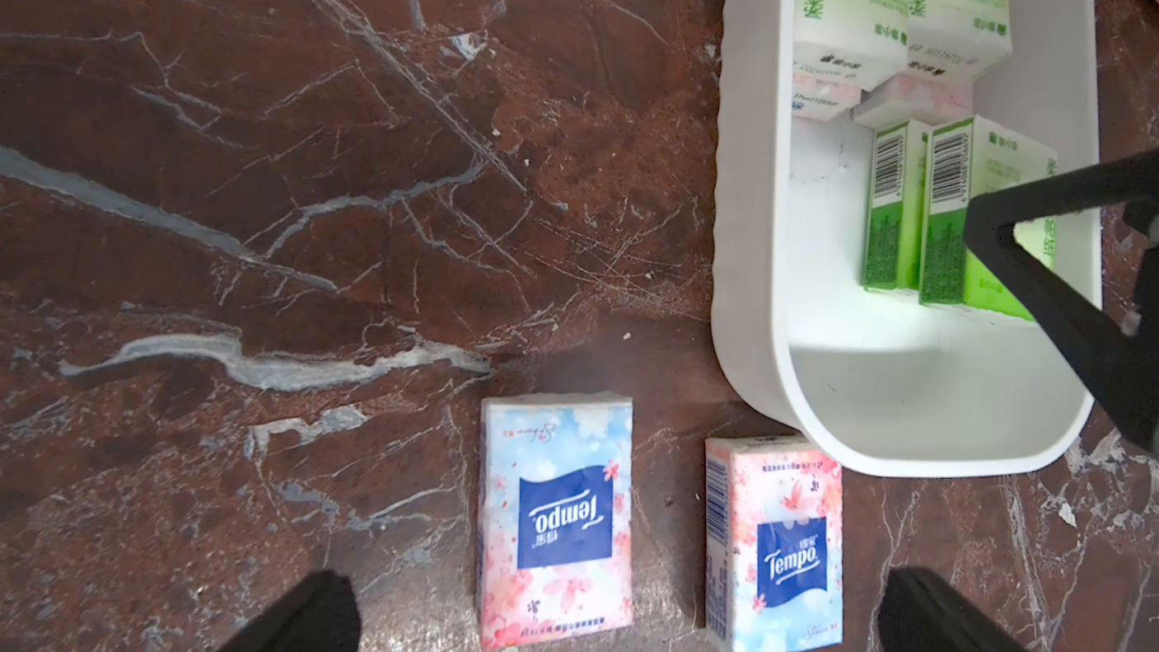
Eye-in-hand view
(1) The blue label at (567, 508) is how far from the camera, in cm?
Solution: The depth is 18.5 centimeters.
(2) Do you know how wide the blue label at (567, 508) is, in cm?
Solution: That'd be about 3.2 centimeters.
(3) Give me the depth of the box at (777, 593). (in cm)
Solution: Around 21.3 centimeters.
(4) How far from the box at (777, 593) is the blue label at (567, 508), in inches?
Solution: They're about 3.7 inches apart.
